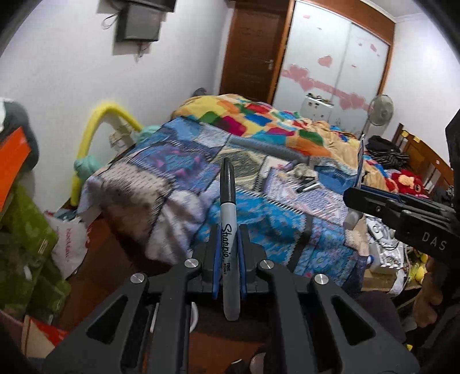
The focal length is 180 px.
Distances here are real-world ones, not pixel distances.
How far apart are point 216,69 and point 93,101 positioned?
2.40 m

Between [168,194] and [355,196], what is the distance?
0.39 m

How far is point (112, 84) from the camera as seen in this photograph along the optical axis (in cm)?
84.2

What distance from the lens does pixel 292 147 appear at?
0.75 m

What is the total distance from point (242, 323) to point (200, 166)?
0.66 meters

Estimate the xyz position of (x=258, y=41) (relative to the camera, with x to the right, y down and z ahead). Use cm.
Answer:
(45.0, -231.0, 210.2)

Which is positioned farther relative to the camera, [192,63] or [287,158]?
[192,63]

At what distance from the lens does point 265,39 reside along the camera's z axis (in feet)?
6.73

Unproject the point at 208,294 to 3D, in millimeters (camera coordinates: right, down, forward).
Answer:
(-9, 46, 64)

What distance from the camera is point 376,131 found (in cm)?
163.6

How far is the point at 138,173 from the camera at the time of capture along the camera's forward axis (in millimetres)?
442

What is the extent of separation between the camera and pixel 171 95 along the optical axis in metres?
1.64

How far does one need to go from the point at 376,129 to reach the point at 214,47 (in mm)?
2604

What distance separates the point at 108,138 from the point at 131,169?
0.85m

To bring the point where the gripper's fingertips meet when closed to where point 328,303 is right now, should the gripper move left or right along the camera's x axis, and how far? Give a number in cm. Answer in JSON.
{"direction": "right", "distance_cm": 3.7}

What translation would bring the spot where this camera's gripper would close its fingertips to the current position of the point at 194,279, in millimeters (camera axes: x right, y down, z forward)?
(-16, 8, -60)

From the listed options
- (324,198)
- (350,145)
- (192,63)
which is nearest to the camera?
(324,198)

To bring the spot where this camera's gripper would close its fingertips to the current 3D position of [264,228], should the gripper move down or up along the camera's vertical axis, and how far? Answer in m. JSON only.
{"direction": "down", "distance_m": 0.075}

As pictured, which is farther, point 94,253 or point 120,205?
point 94,253

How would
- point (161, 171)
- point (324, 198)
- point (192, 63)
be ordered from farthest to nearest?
point (192, 63), point (324, 198), point (161, 171)

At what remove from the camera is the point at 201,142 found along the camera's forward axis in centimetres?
80.0

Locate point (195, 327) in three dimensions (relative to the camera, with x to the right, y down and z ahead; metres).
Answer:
(-0.140, 0.574, 0.533)

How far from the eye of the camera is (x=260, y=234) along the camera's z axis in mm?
439

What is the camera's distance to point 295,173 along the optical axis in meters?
0.61

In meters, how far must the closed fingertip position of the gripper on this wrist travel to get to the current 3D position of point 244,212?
0.32

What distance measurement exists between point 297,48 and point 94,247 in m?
2.75

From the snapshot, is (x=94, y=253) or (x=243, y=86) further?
(x=243, y=86)
